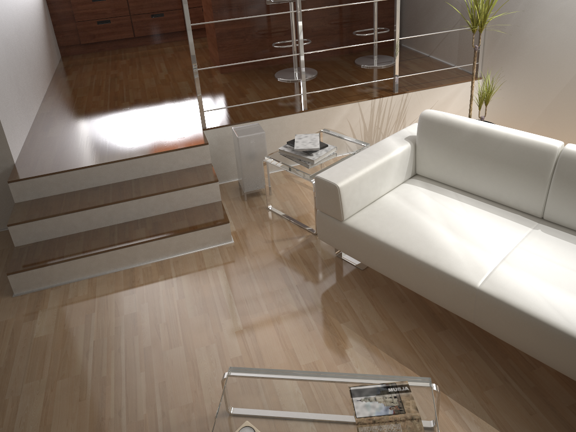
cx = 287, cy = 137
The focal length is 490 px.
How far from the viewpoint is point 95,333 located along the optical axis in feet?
7.79

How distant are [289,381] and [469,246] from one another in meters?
0.96

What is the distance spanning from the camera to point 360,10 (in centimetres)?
485

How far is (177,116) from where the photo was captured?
3.70m

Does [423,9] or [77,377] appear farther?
[423,9]

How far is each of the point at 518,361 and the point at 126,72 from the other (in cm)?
418

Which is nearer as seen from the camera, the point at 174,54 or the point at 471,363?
the point at 471,363

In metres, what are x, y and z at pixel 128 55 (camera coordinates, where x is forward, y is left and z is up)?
(5.58, 1.81, 0.92)

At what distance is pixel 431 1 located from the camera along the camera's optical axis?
14.7 feet

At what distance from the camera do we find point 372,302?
2430mm

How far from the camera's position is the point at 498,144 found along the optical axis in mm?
2393

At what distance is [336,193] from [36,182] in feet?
6.06

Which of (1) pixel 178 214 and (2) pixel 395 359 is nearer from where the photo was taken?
(2) pixel 395 359

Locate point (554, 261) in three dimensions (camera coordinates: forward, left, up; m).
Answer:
(2.01, -1.09, -0.51)

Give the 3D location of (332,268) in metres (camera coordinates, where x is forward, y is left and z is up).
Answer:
(2.69, -0.24, -0.71)

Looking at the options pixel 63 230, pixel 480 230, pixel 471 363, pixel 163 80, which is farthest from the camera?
pixel 163 80

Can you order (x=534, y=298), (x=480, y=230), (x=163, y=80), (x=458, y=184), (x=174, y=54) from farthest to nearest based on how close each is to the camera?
(x=174, y=54), (x=163, y=80), (x=458, y=184), (x=480, y=230), (x=534, y=298)

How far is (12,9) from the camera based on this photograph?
3.86m

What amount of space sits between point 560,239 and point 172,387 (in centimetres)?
177

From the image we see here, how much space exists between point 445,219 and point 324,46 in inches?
113

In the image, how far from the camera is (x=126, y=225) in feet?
9.66

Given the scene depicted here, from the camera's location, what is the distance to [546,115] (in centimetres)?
344

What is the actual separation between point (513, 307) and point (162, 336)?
1546mm
